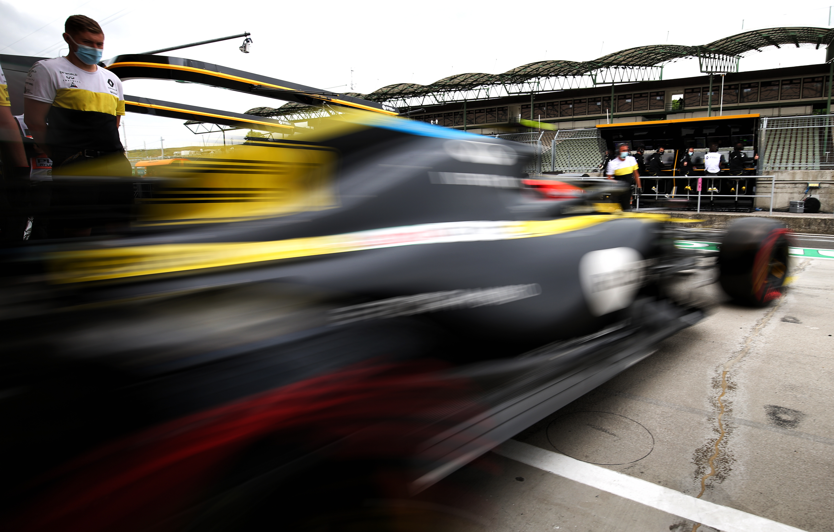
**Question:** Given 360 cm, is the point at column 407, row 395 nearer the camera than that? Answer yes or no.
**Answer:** yes

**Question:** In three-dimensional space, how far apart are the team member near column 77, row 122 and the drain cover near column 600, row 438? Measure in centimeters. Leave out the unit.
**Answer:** 305.4

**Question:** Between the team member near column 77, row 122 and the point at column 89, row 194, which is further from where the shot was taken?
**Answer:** team member near column 77, row 122

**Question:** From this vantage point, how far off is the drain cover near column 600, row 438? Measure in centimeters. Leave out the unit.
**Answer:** 274.9

